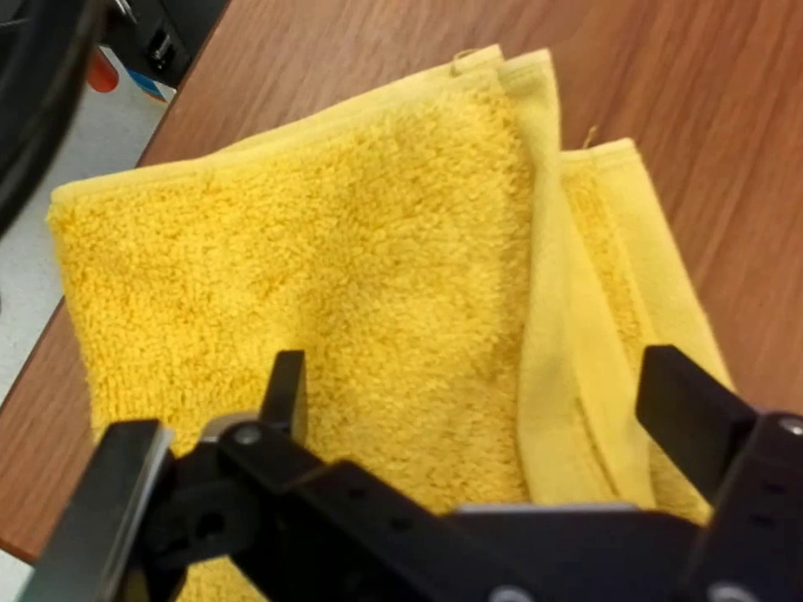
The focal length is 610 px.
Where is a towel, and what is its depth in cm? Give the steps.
Pixel: (392, 239)
Endpoints: (60, 266), (691, 286)
Size in the image = sqrt((691 - 60)^2 + (286 - 266)^2) = 631 px
Real size: about 18.8 cm
Distance = focal length * real size / size in the image = 610 * 18.8 / 631 = 18.2 cm
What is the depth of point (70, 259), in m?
0.19
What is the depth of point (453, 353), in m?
0.18
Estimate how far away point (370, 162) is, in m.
0.18
